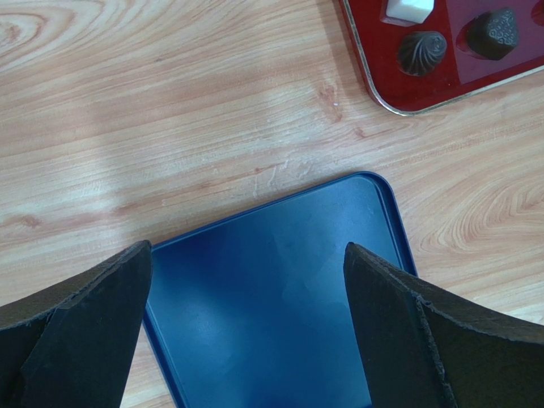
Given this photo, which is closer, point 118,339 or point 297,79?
point 118,339

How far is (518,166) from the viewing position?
28.8 centimetres

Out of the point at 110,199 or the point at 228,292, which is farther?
the point at 228,292

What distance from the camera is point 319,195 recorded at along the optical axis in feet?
0.846

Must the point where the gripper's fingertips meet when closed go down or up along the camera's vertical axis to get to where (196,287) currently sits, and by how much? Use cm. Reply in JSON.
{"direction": "down", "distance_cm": 3.6}

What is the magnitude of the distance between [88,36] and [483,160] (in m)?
0.286

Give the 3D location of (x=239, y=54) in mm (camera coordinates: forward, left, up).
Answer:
(240, 22, 97)

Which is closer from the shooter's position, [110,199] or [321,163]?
[110,199]

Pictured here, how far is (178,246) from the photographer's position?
0.241m

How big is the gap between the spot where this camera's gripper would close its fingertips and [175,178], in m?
0.110

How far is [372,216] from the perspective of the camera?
0.875ft

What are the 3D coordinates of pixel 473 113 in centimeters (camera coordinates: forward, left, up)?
(27.7, -14.7, 6.6)

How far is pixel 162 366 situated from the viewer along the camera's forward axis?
0.794 ft

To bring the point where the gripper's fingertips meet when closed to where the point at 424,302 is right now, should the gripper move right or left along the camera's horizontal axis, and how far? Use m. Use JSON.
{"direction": "right", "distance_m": 0.046}

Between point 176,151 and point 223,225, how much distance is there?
0.058 metres

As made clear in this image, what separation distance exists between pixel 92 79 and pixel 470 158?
268mm

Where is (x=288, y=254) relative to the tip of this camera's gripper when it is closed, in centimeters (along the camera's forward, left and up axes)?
(10.9, -2.1, -1.5)

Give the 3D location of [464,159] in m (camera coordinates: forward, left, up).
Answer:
(0.279, -0.142, 0.033)

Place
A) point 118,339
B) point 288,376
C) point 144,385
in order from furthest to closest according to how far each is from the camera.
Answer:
point 288,376 > point 144,385 > point 118,339

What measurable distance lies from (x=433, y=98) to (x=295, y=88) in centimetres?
9.9

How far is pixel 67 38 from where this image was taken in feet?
0.714

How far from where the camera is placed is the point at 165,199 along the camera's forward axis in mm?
238

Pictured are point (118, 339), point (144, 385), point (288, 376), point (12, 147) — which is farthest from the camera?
point (288, 376)

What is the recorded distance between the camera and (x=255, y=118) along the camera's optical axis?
9.66 inches

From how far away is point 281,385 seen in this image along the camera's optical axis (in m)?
0.265

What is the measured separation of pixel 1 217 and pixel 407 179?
272mm

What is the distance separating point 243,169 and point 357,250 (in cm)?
12.8
